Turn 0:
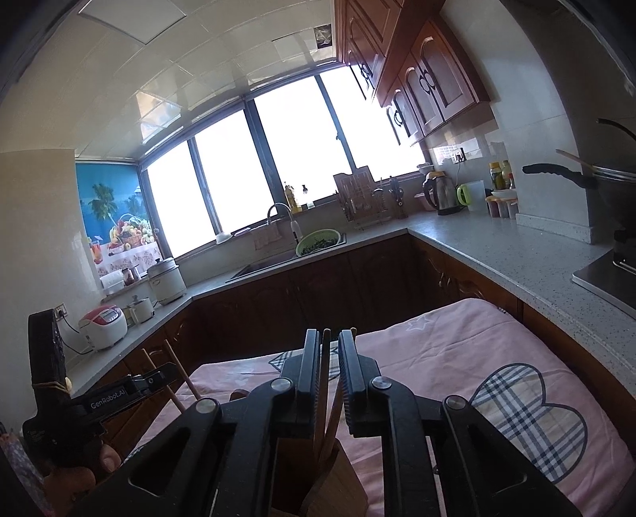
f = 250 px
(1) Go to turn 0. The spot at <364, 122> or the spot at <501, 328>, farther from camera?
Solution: the spot at <364, 122>
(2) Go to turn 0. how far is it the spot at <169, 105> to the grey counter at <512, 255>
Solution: around 7.6 feet
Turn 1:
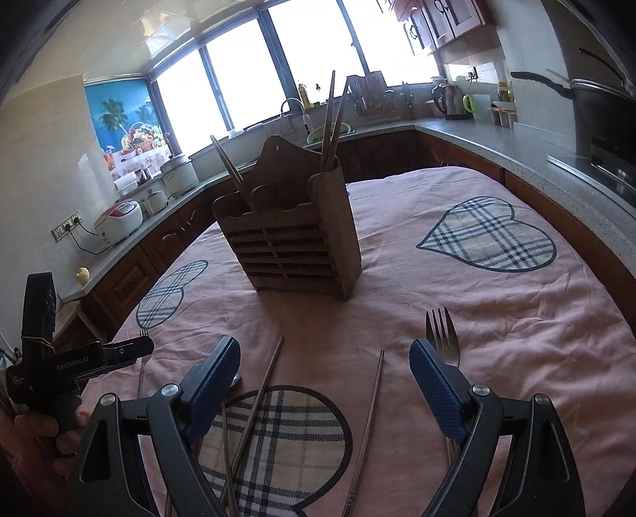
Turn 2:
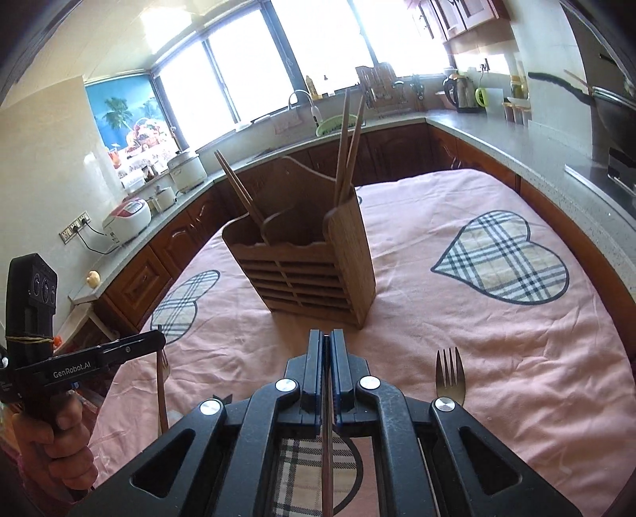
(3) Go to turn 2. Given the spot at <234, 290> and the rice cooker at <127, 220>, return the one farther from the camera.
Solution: the rice cooker at <127, 220>
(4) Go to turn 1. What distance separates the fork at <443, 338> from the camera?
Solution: around 0.6 feet
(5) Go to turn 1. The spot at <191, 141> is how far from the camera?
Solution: around 6.6 feet
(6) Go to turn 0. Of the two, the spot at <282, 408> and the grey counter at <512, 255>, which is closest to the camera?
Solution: the spot at <282, 408>
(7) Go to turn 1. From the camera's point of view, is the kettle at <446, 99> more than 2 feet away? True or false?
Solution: true
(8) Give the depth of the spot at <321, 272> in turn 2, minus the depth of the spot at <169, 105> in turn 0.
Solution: -3.6 feet
